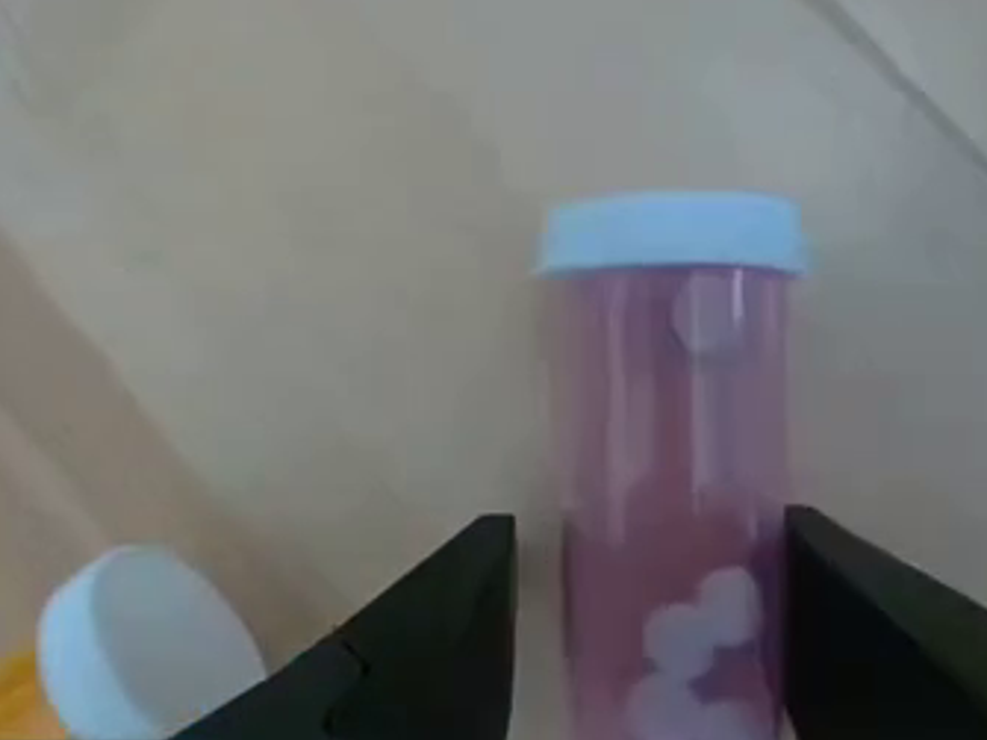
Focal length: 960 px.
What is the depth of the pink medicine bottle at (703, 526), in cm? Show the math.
Real size ≈ 2.2 cm
Edges: (564, 526), (779, 526)
Apparent size = 779 − 564 = 215 px
Distance from the camera = focal length × real size ÷ apparent size = 960 × 2.2 ÷ 215 = 9.8 cm
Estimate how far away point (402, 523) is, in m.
0.107
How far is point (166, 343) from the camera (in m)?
0.110
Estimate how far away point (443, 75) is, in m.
0.107
